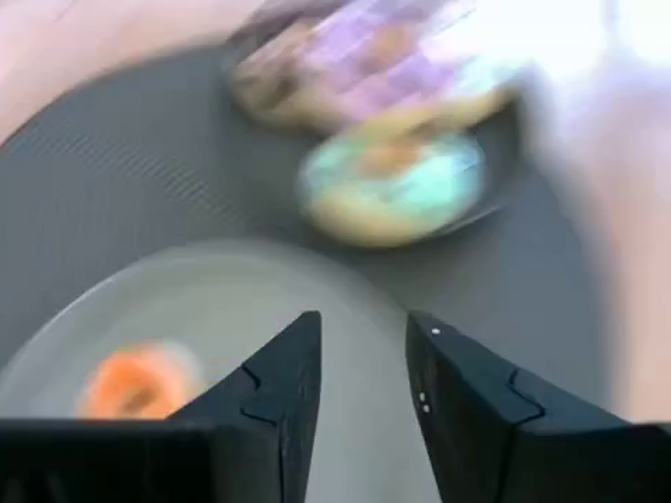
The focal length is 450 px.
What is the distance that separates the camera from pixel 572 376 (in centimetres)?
22.9

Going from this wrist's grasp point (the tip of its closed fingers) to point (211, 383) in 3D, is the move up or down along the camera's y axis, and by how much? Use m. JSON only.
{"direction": "down", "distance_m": 0.045}

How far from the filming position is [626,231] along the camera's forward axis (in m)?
0.270

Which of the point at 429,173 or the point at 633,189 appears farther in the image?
the point at 633,189

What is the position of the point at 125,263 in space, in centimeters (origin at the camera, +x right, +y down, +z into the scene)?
(-11.9, 0.7, 25.2)

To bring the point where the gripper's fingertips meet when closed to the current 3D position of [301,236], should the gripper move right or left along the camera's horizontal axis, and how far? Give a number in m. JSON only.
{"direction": "left", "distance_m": 0.027}

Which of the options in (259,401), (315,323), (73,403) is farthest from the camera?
(73,403)

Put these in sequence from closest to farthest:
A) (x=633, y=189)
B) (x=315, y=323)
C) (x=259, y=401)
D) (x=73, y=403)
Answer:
(x=259, y=401) → (x=315, y=323) → (x=73, y=403) → (x=633, y=189)

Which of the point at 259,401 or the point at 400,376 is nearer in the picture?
the point at 259,401

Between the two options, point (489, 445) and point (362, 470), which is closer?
point (489, 445)

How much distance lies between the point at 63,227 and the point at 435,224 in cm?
21.4

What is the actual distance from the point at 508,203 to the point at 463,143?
0.045 m

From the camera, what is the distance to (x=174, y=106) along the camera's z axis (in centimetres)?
30.9

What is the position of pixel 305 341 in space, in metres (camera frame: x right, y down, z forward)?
(-0.006, 0.017, 0.087)

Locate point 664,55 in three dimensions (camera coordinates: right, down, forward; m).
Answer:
(0.251, -0.150, 0.349)

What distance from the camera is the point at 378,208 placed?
0.224 metres

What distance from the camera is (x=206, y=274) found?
0.799 feet

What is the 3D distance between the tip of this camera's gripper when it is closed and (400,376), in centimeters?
12.4

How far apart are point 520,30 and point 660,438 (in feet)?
1.292

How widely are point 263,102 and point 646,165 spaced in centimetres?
25.1

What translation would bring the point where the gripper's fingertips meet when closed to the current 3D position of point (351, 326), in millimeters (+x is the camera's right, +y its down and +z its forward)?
(1, 19, 126)

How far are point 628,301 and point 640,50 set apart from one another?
21.9 cm

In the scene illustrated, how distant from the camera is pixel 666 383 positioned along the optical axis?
0.753 feet

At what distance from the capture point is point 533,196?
0.278 meters

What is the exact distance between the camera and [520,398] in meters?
0.065

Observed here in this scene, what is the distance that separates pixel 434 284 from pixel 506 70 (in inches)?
5.42

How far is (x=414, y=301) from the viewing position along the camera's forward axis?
0.245 m
